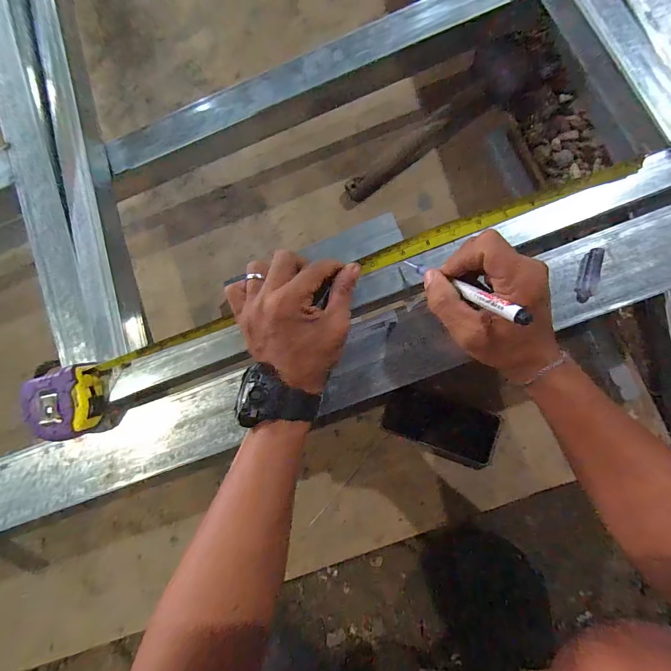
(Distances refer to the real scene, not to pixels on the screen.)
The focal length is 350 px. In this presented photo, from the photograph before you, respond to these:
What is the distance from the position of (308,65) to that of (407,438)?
0.514m

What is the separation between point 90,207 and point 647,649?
1.939 feet

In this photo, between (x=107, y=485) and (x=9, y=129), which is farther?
(x=9, y=129)

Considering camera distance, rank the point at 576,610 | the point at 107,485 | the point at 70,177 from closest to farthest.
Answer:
the point at 107,485 < the point at 70,177 < the point at 576,610

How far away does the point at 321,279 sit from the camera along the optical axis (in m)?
0.301

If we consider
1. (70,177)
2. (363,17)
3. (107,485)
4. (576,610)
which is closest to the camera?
(107,485)

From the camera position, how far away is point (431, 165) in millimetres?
532

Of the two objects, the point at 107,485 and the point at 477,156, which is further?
the point at 477,156

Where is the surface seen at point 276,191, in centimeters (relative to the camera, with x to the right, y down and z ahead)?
(-9.6, -23.9, 57.4)

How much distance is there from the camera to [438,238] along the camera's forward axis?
325mm

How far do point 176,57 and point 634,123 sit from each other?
708mm

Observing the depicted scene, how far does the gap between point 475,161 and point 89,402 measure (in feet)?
1.957

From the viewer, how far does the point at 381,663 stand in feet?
1.798

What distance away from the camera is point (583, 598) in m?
0.499

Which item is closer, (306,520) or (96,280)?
(96,280)

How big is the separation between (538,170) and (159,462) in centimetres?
64.3

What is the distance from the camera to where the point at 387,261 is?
334mm

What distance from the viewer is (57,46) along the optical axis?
0.462m

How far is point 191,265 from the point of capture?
0.586 metres

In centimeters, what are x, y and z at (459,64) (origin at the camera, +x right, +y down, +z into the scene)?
(18.9, -41.1, 50.8)

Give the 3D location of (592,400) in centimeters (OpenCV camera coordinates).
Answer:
(20.4, 5.1, 26.7)

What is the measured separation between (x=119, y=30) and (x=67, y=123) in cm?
34.5

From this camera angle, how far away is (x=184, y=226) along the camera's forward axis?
0.577m
